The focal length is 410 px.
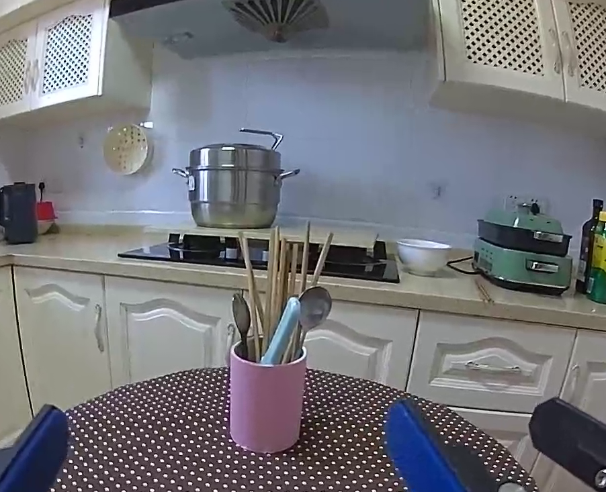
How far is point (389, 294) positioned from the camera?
887 mm

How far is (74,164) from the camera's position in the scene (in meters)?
1.668

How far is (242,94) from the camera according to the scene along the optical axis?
4.901 ft

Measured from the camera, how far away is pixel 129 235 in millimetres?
1504

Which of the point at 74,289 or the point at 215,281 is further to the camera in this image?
the point at 74,289

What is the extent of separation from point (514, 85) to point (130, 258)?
1204 mm

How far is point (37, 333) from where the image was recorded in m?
1.125

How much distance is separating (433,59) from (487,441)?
1067 mm

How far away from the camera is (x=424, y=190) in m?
1.410

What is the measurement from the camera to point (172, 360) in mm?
1025

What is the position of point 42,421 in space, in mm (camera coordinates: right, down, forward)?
(-64, 43, 81)

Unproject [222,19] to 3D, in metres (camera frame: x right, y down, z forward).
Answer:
(-0.229, -0.755, 1.200)

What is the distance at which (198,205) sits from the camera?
1191mm

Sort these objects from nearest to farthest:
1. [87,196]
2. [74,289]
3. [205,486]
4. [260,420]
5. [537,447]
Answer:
[537,447], [205,486], [260,420], [74,289], [87,196]

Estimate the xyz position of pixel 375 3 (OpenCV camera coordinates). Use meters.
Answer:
(0.234, -0.683, 1.016)

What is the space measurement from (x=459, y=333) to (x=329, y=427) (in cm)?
51.2

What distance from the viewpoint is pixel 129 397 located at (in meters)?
0.487

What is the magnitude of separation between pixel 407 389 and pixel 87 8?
1.651 metres

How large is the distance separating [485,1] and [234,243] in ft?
3.468

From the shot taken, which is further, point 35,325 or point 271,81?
point 271,81

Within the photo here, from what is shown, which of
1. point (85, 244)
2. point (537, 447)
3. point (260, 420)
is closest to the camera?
point (537, 447)

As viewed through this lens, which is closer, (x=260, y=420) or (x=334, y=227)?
(x=260, y=420)

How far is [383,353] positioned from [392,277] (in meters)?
0.187
